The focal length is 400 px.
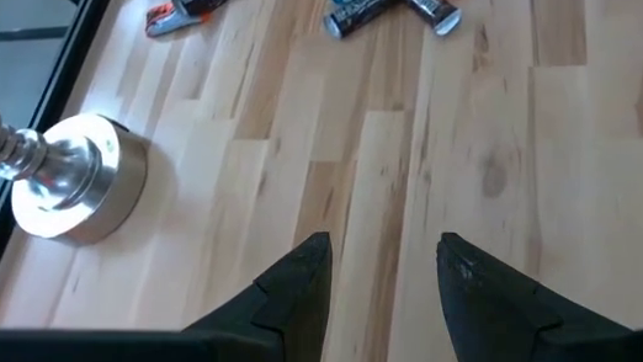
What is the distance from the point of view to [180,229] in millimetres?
374

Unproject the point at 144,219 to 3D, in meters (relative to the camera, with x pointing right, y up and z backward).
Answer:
(-0.167, -0.037, -0.391)

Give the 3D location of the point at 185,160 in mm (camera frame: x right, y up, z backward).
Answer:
(-132, 20, -400)

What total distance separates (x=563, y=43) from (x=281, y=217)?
275 millimetres

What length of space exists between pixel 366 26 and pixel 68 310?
1.270ft

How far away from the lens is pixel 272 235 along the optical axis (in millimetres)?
340

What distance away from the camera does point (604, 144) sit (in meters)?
0.276

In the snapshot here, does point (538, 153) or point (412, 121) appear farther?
point (412, 121)

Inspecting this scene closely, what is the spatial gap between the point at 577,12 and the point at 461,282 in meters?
0.340

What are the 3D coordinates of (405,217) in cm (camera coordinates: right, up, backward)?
(6.6, -2.8, -30.8)

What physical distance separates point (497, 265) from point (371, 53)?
322mm

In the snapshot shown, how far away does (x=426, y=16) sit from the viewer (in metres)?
0.358

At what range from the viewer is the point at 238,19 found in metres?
0.447

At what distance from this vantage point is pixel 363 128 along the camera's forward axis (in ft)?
1.139

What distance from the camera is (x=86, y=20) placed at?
514mm

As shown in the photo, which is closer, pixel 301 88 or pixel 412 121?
pixel 412 121

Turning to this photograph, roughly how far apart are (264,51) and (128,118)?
0.544 feet

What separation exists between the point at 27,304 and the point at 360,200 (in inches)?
13.34

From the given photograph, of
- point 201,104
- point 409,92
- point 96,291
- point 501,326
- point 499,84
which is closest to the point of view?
point 501,326

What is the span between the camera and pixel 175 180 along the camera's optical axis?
396 millimetres

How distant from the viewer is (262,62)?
0.412m

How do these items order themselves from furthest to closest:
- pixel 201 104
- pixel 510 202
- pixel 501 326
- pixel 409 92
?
1. pixel 201 104
2. pixel 409 92
3. pixel 510 202
4. pixel 501 326

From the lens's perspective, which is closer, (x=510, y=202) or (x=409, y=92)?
(x=510, y=202)
